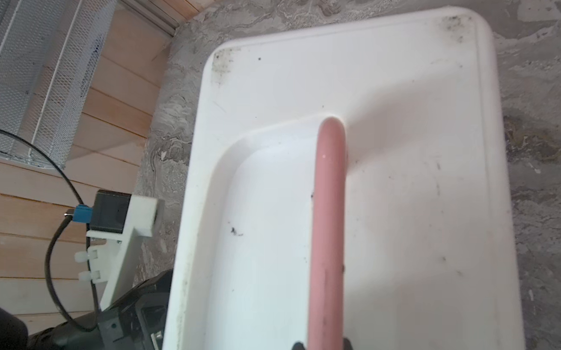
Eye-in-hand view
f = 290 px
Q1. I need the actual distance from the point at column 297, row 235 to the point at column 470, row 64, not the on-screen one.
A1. 8.4 cm.

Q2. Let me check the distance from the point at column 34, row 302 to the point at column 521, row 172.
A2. 81.9 cm.

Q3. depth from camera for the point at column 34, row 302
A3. 61.2 cm.

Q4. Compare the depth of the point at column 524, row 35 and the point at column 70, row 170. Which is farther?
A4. The point at column 70, row 170.

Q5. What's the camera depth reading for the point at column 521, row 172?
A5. 19.1 cm.

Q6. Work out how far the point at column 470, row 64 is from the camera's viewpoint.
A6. 9.6 cm.

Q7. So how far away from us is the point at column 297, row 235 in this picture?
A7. 10.9 cm.

